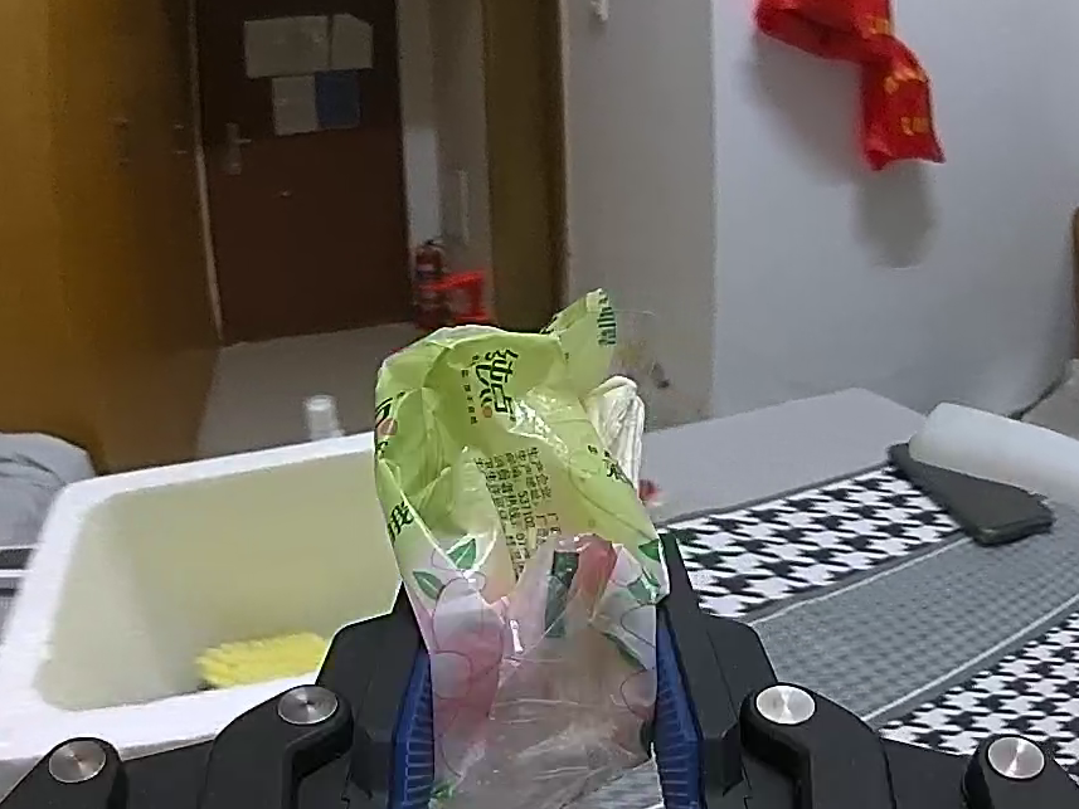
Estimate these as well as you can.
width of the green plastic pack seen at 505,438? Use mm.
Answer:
36 mm
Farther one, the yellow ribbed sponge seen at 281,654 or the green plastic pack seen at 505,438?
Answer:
the yellow ribbed sponge
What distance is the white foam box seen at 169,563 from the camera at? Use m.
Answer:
0.299 m
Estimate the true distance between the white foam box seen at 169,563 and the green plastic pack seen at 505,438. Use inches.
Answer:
10.0 in
